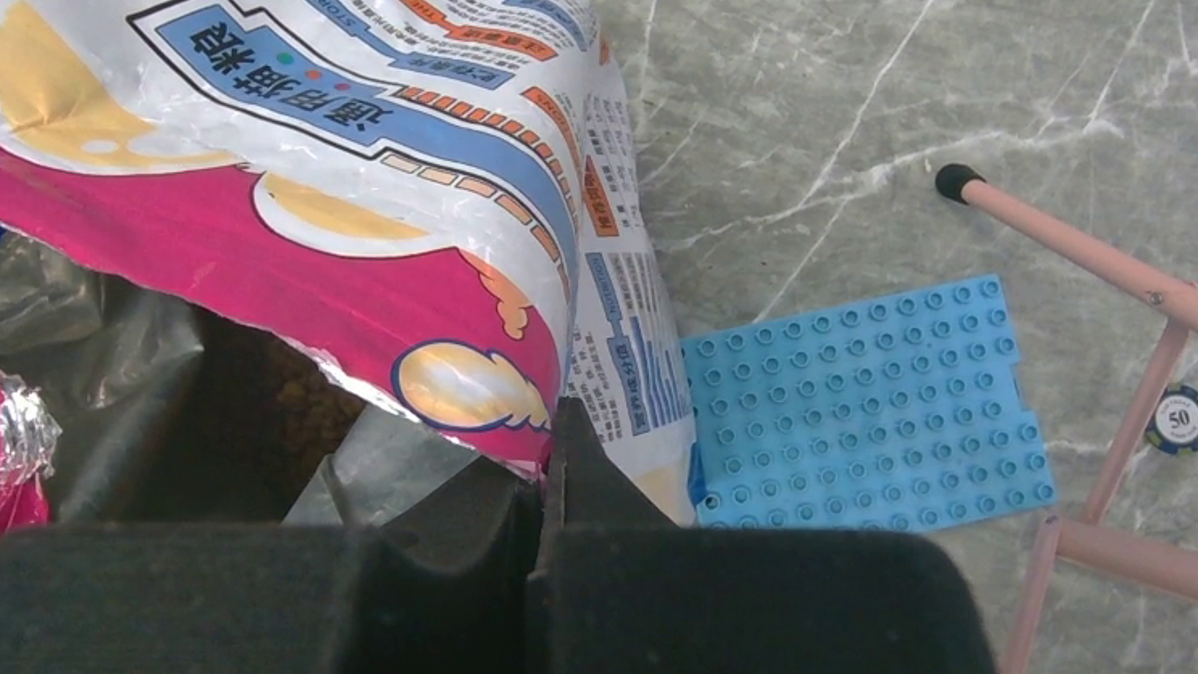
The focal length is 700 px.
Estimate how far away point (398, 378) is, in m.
0.107
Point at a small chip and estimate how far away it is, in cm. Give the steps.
Position in the image: (1179, 419)
Endpoints: (1168, 453), (1196, 392)
Span in pixels = √((1196 - 1168)² + (453 - 392)²) = 67 px
Physical span ≈ 3.9 cm
Depth = focal length × physical span / span in pixels = 700 × 3.9 / 67 = 40.7 cm
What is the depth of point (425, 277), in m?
0.120
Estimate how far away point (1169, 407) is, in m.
0.393
